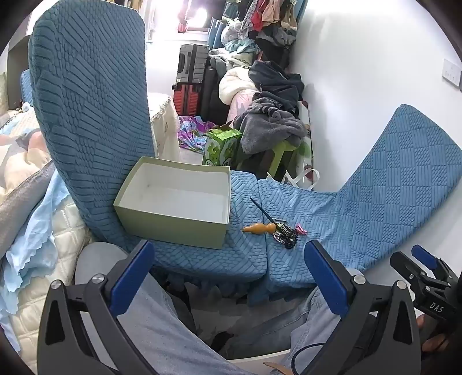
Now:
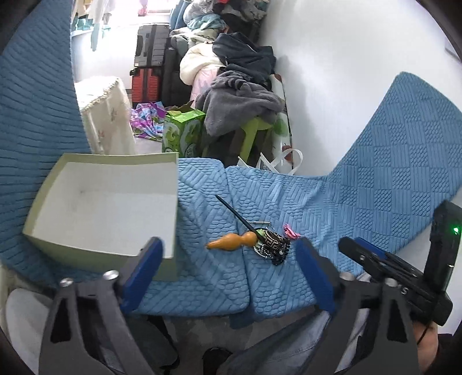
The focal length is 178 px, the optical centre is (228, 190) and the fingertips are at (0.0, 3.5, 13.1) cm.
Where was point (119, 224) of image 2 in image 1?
[182, 211]
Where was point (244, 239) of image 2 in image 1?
[267, 227]
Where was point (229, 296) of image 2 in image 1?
[254, 263]
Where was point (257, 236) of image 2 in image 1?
[276, 227]
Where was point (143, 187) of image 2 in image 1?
[201, 187]
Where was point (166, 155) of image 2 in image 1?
[220, 167]
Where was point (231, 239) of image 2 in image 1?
[259, 226]
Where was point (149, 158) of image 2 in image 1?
[207, 168]
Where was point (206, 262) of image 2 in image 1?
[241, 240]
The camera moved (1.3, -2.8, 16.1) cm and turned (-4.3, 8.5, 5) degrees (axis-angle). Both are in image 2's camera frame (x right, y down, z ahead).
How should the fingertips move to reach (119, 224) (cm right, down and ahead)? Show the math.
In image 1: (182, 211)
Lens distortion: too large to triangulate
Depth ≈ 27.9 cm
Right of the camera ≈ -20.0 cm
Down from the camera ≈ 6.3 cm
From the fingertips = (right, down, depth) − fingertips = (-20.0, 6.3, 27.9) − (0.0, 3.5, 13.1) = (-20.0, 2.8, 14.8) cm
Between the fingers? no
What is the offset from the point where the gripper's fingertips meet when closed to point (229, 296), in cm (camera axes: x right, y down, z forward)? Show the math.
In image 1: (254, 263)
Lens distortion: too large to triangulate
Depth ≈ 24.3 cm
Right of the camera ≈ 0.2 cm
Down from the camera ≈ 16.7 cm
From the fingertips = (right, down, depth) − fingertips = (0.2, 16.7, 24.3) − (0.0, 3.5, 13.1) = (0.2, 13.2, 11.2) cm
Between the fingers? no
